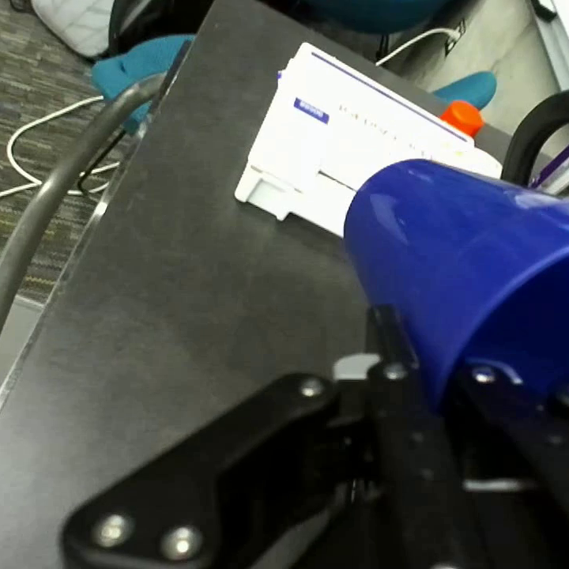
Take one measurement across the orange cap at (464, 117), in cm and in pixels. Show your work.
Real size ≈ 5.2 cm
Endpoints: (448, 106), (481, 128)
Size in pixels = √((481 - 448)² + (128 - 106)²) = 40 px
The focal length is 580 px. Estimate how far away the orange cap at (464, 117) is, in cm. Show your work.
Distance = focal length × real size / size in pixels = 580 × 5.2 / 40 = 75.4 cm
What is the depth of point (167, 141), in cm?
53.8
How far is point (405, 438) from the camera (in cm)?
9.7
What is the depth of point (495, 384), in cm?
12.4
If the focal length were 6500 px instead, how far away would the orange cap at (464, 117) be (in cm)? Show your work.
Distance = focal length × real size / size in pixels = 6500 × 5.2 / 40 = 845.0 cm
